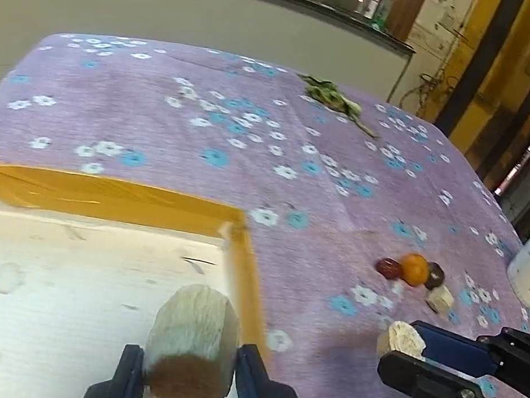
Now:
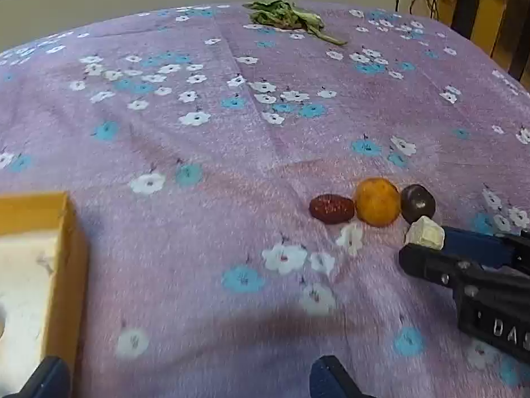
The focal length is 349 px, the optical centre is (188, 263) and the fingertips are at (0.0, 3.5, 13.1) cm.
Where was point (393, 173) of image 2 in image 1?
[419, 251]
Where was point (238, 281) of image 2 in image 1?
[341, 306]
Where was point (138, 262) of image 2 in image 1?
[271, 279]
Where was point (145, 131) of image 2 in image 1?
[256, 172]
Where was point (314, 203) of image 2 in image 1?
[381, 262]
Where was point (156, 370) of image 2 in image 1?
[298, 361]
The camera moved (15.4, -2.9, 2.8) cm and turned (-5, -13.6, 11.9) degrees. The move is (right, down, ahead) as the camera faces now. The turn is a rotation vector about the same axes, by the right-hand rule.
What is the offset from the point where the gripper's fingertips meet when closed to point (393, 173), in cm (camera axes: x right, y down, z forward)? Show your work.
Same point in image 1: (419, 251)
Lens distortion: too large to triangulate
Depth by eye ≈ 22.2 cm
Right of the camera ≈ 15.3 cm
Down from the camera ≈ -6.7 cm
From the fingertips = (right, down, depth) - fingertips = (15.3, -6.7, 22.2) - (0.0, 3.5, 13.1) = (15.3, -10.2, 9.1) cm
Between the fingers? no
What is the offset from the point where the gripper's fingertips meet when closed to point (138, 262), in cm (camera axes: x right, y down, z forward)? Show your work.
Same point in image 1: (271, 279)
Lens distortion: small
Without the rotation = (271, 279) rotated by (5, 13.6, -11.9) degrees = (364, 220)
Shift in x = 364 - 138 = 226 px
Pixels from centre = 364 - 188 = 176 px
Depth = (focal length · move right - pixels from centre · move ahead) / shift = (349 · 15.4 - 176 · 2.8) / 226 = (5374.6 - 492.8) / 226 = 4881.8 / 226 = 21.6 cm
Right of the camera = (x - centre x) · depth / focal length = (138 - 188) · 21.6 / 349 = -3.1 cm
Down from the camera = (y - centre y) · depth / focal length = (262 - 263) · 21.6 / 349 = -0.1 cm
From the fingertips = (right, down, depth) - fingertips = (-3.1, -0.1, 21.6) - (0.0, 3.5, 13.1) = (-3.1, -3.6, 8.5) cm
Between the fingers? no
